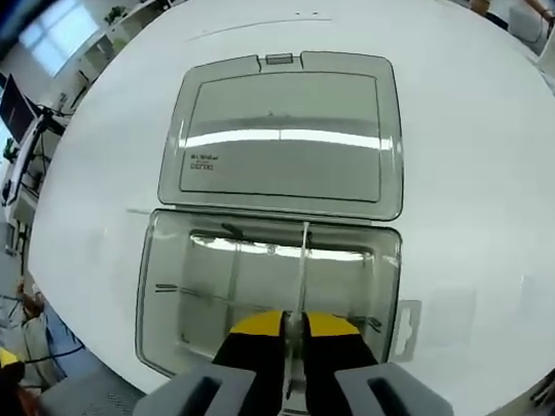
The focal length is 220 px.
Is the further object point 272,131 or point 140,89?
point 140,89

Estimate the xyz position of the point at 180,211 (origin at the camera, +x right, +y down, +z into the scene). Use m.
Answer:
(-0.065, 0.002, 0.134)

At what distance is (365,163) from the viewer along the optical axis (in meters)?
0.121

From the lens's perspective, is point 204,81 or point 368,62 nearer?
point 368,62

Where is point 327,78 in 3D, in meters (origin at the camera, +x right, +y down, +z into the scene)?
(0.033, -0.089, 0.127)

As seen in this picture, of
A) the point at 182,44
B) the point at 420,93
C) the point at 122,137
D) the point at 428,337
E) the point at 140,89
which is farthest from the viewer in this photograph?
the point at 182,44

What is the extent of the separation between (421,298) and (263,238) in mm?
130

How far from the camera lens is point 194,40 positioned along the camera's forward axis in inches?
12.66

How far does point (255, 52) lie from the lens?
25.3 cm

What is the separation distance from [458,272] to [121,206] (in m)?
0.346

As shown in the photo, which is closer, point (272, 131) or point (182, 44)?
point (272, 131)

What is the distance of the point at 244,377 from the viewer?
0.177 feet

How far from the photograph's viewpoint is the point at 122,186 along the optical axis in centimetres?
21.9

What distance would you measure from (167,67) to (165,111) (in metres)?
0.152

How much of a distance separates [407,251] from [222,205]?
0.453ft

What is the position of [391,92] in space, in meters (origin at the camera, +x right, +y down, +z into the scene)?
(0.075, -0.078, 0.115)

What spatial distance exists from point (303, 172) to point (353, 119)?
0.156 ft

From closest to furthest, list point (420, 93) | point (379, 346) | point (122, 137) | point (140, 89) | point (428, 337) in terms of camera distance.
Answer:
point (379, 346) < point (428, 337) < point (420, 93) < point (122, 137) < point (140, 89)

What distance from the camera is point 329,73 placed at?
12.6 centimetres

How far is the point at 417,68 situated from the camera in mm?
198

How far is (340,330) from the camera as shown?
8.2cm

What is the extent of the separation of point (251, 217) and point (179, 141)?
0.087m

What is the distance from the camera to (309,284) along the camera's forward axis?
14.5 cm
